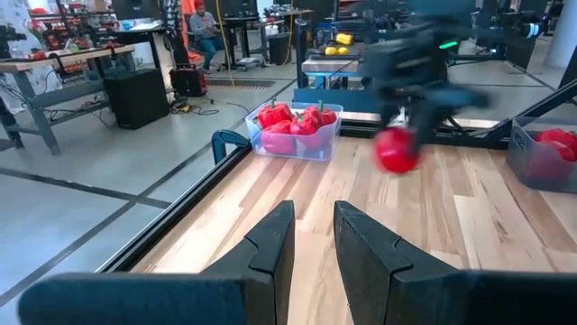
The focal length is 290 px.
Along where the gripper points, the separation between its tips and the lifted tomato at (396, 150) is 23.5cm.
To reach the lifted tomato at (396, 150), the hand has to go right.
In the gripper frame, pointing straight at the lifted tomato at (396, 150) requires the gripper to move down.
